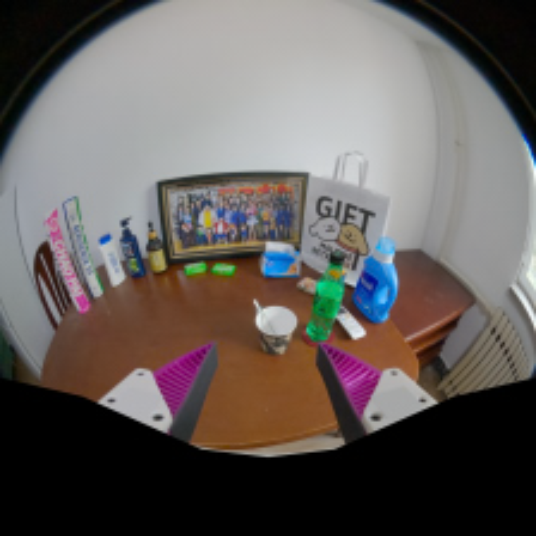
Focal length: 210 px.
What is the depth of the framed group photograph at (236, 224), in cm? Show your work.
True size ≈ 33.3 cm
Edge pixels: (231, 174), (240, 255)
Apparent size = √((240 - 231)² + (255 - 174)²) = 81 px
Depth = focal length × true size / apparent size = 210 × 33.3 / 81 = 86.3 cm
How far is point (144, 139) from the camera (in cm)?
61.5
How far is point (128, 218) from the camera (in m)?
0.633
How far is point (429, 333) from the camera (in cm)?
61.3
